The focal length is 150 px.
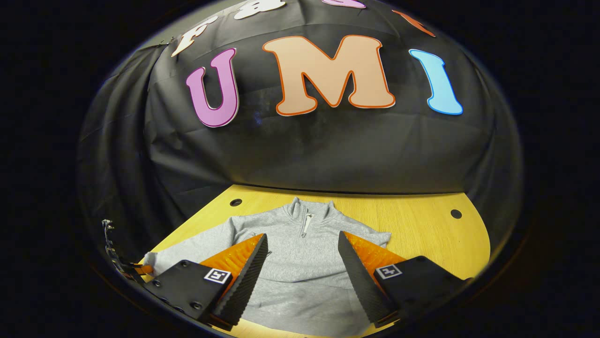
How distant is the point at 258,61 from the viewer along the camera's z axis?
0.35 metres

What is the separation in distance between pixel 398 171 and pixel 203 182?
877 millimetres

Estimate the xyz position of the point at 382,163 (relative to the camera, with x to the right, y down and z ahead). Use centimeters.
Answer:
(27.5, -3.7, 45.2)

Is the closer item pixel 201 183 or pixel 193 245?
pixel 193 245

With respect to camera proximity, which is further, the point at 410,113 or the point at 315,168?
the point at 315,168

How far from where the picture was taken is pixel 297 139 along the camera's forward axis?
493 mm

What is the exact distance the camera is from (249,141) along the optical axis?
0.53m

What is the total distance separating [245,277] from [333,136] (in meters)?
0.46

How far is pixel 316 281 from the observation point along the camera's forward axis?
0.855ft

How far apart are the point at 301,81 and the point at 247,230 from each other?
559 millimetres

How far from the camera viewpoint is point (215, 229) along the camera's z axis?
445 millimetres

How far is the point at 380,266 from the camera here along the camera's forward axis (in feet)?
0.24

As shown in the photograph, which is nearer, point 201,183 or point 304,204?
point 304,204

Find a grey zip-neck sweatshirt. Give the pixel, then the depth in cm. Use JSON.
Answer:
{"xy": [300, 253], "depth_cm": 33.5}

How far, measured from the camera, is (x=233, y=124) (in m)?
0.50

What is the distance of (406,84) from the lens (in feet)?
0.99

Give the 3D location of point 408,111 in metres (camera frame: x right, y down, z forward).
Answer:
(0.340, -0.218, 0.345)

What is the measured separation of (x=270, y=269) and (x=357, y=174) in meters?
0.43

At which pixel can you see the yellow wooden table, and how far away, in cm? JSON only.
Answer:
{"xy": [422, 225], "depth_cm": 33.8}
